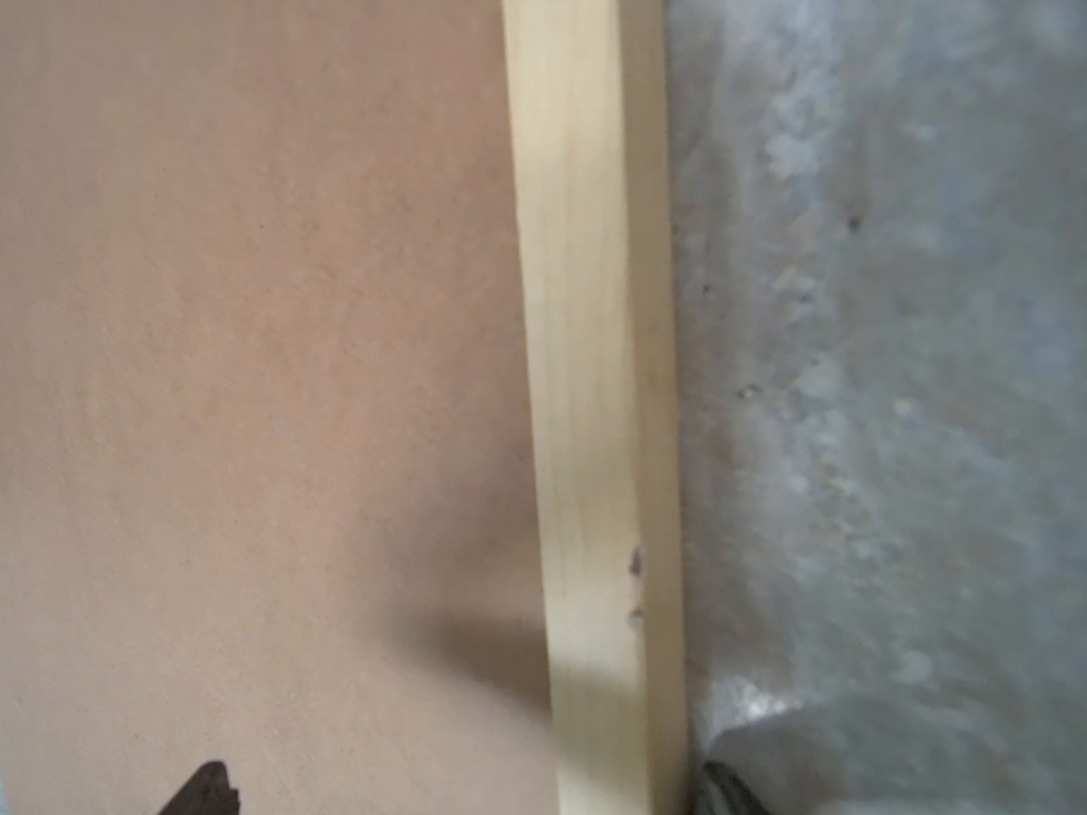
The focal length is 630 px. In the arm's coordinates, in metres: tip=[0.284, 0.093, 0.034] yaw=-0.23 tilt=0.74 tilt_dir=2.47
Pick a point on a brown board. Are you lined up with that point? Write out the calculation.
Brown board: pixel (178, 47)
Where the gripper would land if it went straight down: (535, 734)
Error right in the picture ~ -0.087 m
Error up in the picture ~ 0.120 m
Picture right, in the arm's axes = (cos(yaw), sin(yaw)) = (cos(-0.23), sin(-0.23)) = (0.974, -0.228)
Picture up, in the arm's axes = (-sin(yaw), cos(yaw)) = (0.228, 0.974)
Move = error right * picture right + error up * picture up = -0.087 * (0.974, -0.228) + 0.120 * (0.228, 0.974) = (-0.057, 0.137) m
Goal = tip + move = (0.284, 0.093) + (-0.057, 0.137) = (0.227, 0.230) m
Length of the move = sqrt((-0.057)**2 + 0.137**2) = 0.148 m
Lined up (within 0.02 m)? 0.148 >= 0.02, so no
